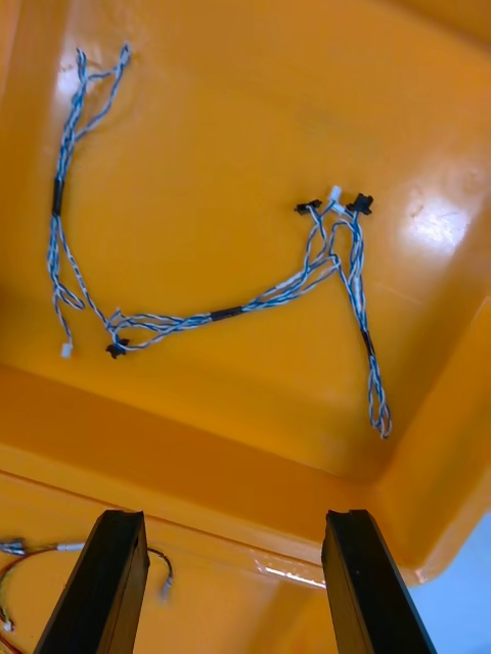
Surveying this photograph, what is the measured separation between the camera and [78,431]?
229mm

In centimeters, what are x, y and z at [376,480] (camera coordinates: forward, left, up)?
(28.5, -10.0, -11.0)

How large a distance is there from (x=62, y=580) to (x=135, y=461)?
16.5 centimetres

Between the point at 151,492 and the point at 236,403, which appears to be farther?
the point at 236,403

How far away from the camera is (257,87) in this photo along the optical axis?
0.211 m

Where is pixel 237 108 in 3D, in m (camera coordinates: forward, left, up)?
(0.214, -0.001, 0.116)

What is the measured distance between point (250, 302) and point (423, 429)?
0.142 metres

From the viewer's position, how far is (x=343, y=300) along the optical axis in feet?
0.813

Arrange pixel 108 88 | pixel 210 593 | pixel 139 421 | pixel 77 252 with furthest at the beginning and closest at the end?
pixel 210 593, pixel 139 421, pixel 77 252, pixel 108 88

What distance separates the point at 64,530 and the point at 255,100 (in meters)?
0.313

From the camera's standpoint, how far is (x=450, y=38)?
206 millimetres

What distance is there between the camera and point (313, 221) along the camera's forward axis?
0.233m

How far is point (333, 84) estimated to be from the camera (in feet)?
0.694

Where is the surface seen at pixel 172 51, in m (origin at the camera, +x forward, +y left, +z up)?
(0.205, 0.033, 0.141)

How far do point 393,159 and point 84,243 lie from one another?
18.1 cm

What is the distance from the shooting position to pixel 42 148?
0.712 feet

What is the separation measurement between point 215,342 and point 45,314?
105 mm

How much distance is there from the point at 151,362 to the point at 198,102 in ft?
0.498

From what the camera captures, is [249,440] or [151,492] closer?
[151,492]

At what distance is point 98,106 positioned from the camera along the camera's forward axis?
21.1cm

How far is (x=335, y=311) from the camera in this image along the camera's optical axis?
0.249 m

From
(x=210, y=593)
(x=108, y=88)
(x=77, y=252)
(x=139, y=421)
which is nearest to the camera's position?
(x=108, y=88)
